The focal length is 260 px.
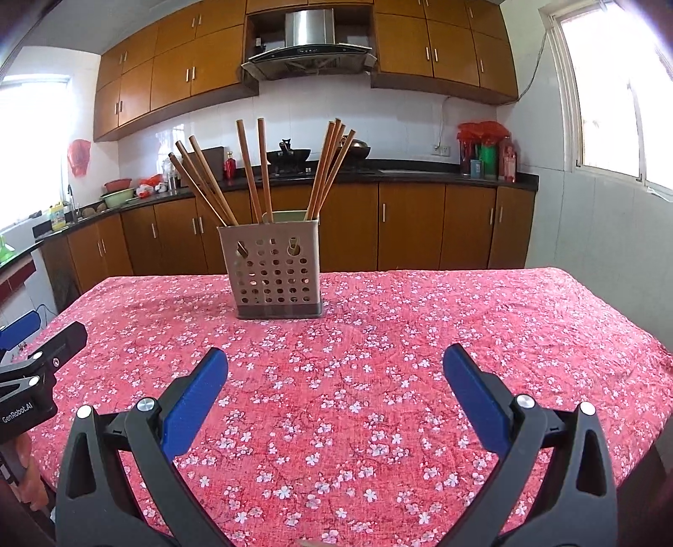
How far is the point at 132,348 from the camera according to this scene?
0.909 ft

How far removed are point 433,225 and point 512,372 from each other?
1.376 meters

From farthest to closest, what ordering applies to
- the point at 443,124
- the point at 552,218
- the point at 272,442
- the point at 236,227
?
the point at 443,124
the point at 552,218
the point at 236,227
the point at 272,442

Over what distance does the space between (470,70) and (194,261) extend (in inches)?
92.97

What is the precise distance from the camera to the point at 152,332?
31.6 cm

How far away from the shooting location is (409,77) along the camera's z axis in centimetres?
132.0

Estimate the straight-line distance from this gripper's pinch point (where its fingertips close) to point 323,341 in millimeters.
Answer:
192

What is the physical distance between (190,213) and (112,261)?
30.24 inches

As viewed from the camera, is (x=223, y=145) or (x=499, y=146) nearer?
(x=499, y=146)

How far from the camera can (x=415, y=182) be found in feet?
4.552

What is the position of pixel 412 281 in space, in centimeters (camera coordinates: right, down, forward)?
(14.1, 1.5, 46.5)

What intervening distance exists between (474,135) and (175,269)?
241.7 centimetres

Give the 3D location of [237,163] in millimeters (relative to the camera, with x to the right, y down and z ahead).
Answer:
(-789, -886, 1850)

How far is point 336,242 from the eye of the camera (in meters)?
1.543

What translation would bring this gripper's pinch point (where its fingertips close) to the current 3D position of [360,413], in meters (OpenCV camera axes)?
(0.021, 0.093, 0.085)

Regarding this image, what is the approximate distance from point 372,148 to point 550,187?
1.347m

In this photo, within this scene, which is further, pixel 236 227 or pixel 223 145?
pixel 223 145

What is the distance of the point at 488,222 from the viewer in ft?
4.789

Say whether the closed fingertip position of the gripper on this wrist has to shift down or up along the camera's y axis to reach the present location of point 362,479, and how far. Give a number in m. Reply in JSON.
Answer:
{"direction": "down", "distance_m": 0.121}

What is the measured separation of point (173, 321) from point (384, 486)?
36.6cm

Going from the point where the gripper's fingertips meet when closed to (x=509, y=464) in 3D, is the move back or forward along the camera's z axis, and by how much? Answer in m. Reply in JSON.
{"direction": "back", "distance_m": 0.089}

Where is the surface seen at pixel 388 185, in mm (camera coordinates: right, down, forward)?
(298, -498, 1400)

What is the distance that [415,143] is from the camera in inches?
70.37

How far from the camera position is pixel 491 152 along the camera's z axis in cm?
154.8

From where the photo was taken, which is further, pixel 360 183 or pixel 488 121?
pixel 488 121

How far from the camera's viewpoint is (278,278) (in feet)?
1.119

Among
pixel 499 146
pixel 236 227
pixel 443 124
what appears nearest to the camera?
pixel 236 227
